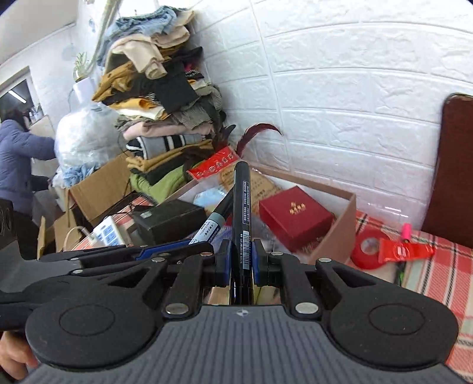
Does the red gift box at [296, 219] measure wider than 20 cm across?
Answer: nope
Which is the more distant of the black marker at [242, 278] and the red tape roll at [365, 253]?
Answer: the red tape roll
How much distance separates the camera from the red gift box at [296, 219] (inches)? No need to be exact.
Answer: 11 in
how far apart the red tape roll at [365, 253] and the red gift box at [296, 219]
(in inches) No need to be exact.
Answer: 6 in
